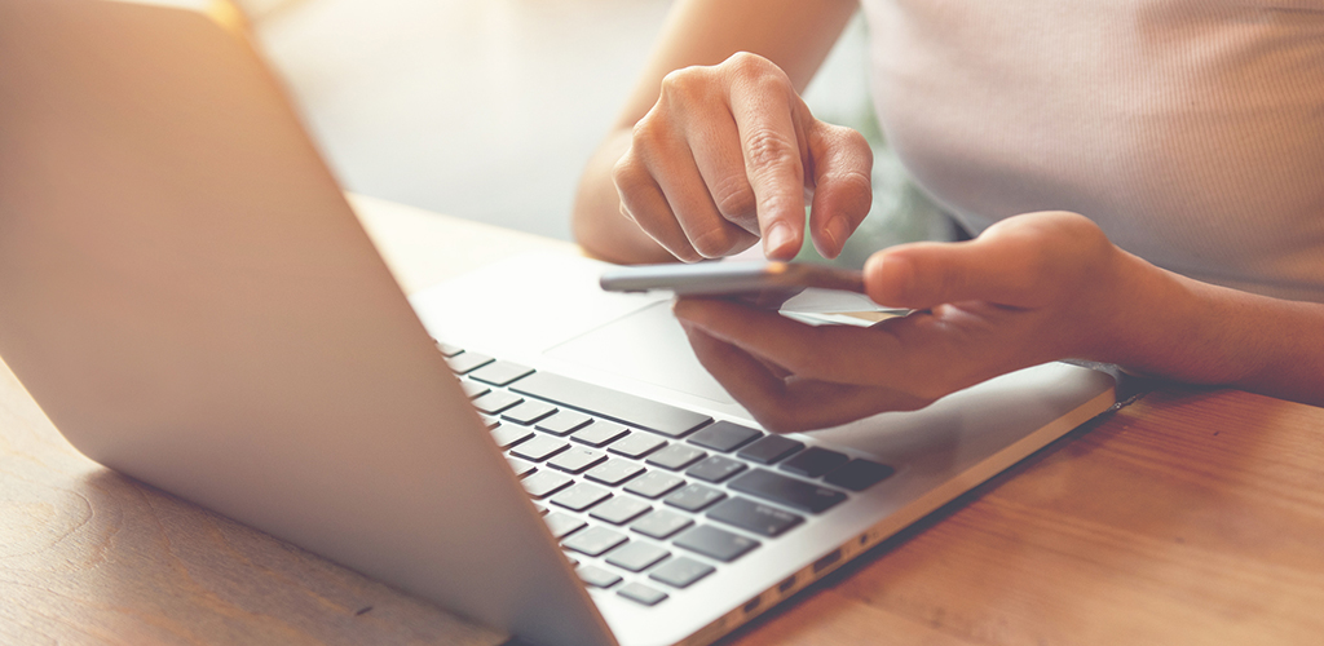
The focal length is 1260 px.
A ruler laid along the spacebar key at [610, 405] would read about 0.09 metres.
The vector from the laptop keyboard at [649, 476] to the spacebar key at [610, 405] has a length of 0.07 metres.
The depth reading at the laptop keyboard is 0.48 metres.
